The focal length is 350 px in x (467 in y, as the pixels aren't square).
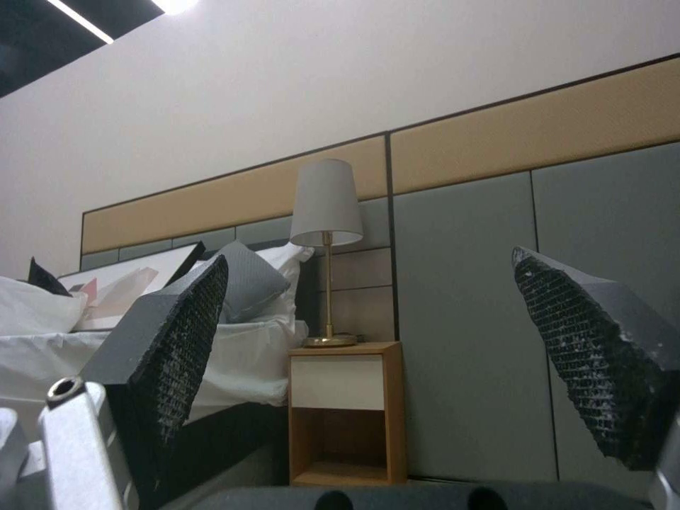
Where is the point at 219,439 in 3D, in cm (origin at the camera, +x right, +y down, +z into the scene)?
(-38.4, 43.2, 106.9)

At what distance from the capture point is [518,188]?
1307mm

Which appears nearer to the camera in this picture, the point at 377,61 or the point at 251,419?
the point at 251,419

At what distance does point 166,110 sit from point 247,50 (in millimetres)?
614

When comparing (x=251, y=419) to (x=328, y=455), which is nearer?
(x=251, y=419)

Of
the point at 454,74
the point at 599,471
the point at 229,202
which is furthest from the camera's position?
the point at 229,202

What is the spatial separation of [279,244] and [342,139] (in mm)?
490

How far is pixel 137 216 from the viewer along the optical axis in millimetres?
2117

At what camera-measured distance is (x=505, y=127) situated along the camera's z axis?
1345 millimetres

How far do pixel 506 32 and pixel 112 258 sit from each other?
2389mm

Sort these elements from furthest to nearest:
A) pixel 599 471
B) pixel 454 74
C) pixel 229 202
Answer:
pixel 229 202 → pixel 454 74 → pixel 599 471

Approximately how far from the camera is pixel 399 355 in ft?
4.585

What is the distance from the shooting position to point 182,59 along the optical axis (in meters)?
2.098

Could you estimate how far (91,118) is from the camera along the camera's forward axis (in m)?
2.368

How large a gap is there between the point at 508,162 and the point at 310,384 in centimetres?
99.1

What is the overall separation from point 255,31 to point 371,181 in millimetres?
999

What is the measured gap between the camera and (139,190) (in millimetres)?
2135

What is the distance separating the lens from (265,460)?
53.42 inches

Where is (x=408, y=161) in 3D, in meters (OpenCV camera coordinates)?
(0.286, -0.302, 1.481)

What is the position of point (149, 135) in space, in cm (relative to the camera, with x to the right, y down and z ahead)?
(-121.4, -56.5, 214.5)

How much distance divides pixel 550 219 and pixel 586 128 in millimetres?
277

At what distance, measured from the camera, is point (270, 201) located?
1752 mm
